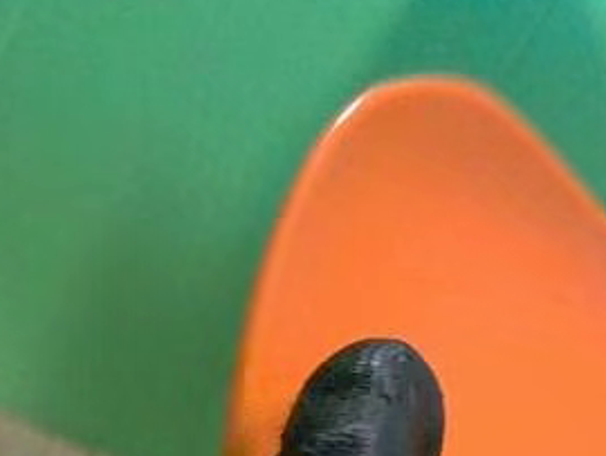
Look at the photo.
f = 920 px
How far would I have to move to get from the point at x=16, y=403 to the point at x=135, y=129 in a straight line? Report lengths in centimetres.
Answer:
~14.2 cm
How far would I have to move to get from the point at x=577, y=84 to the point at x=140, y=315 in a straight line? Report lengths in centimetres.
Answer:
~23.6 cm
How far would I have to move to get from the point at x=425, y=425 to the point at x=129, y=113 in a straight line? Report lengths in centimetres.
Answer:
~34.8 cm
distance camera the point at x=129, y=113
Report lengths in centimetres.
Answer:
Around 41.3 cm.
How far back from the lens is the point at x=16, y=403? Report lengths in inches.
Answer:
That's 17.6 in.
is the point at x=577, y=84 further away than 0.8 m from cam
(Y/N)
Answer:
N
